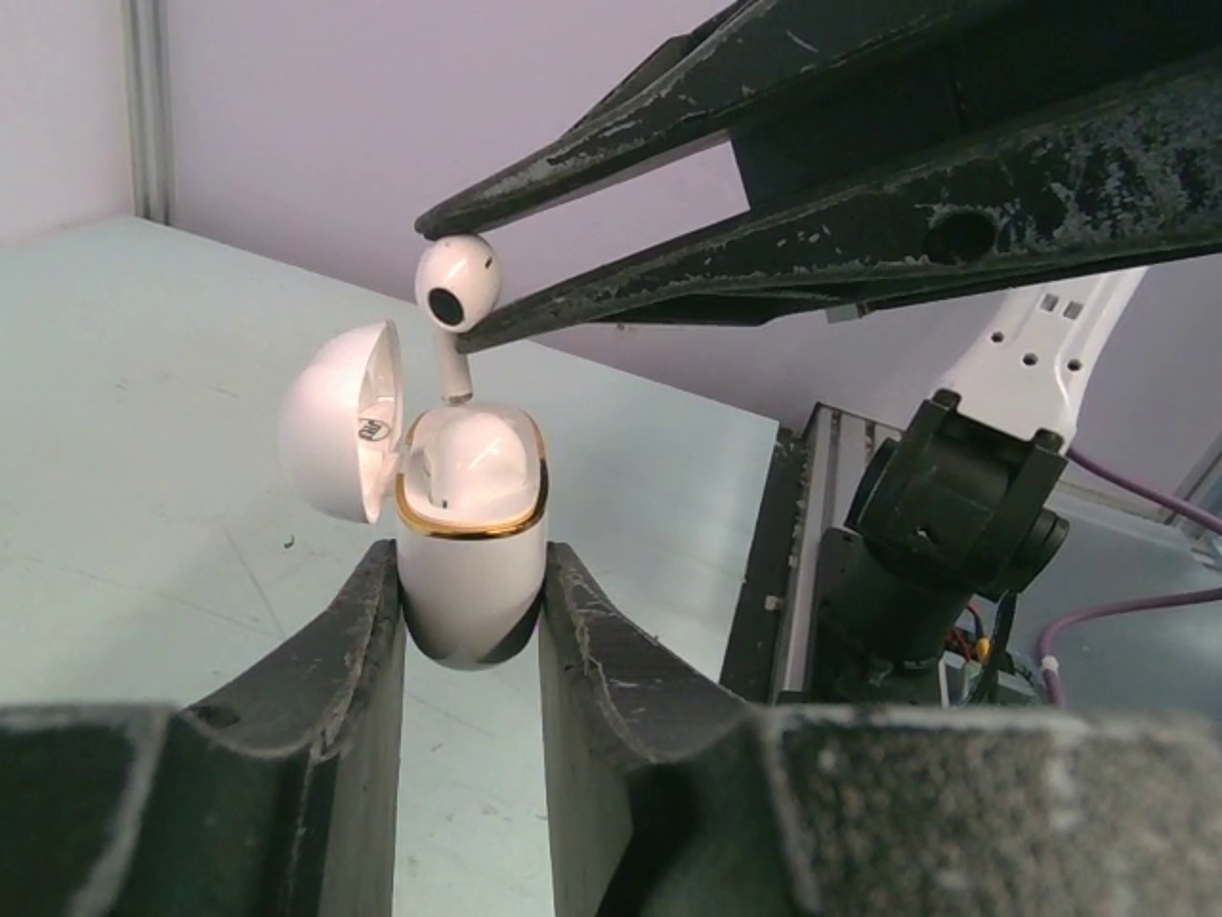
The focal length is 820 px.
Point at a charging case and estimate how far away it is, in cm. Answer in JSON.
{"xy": [463, 472], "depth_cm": 11.3}
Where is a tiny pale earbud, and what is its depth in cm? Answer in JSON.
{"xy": [457, 272], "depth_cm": 13.4}
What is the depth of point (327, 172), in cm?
80.9
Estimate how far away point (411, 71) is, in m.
0.73
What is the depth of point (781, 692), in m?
0.43
